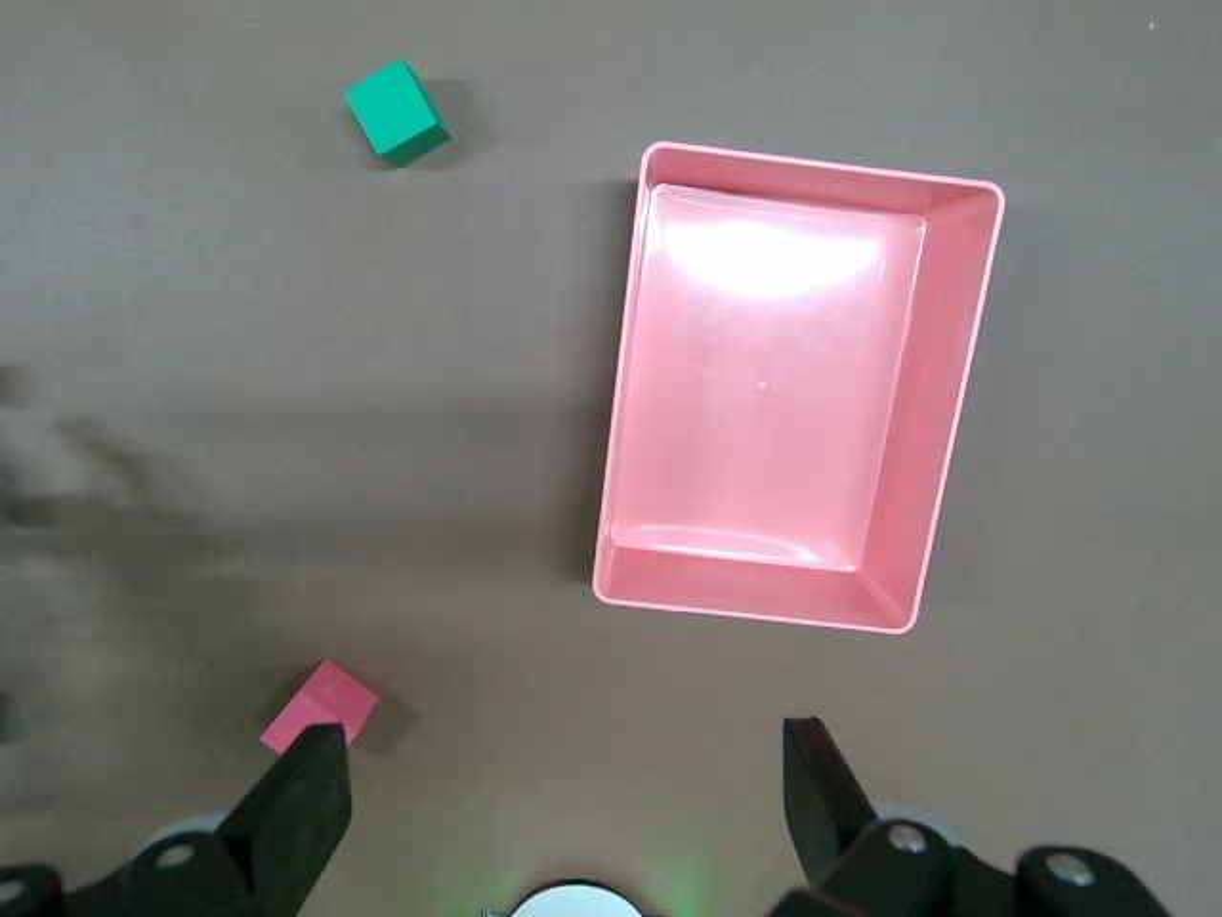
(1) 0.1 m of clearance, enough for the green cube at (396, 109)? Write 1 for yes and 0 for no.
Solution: 1
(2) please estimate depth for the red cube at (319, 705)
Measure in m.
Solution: 0.626
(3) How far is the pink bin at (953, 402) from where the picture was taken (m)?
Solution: 0.528
